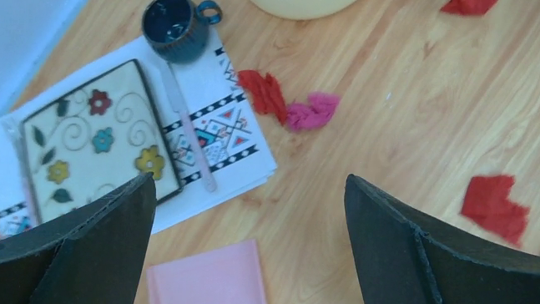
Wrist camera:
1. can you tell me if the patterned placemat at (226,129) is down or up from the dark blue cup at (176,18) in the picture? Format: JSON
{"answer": "down"}
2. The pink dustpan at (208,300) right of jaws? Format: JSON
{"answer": false}
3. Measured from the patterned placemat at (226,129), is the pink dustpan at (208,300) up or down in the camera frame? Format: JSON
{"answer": "down"}
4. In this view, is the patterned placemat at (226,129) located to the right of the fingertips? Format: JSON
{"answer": false}
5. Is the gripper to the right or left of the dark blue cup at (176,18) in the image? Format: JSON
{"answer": "right"}
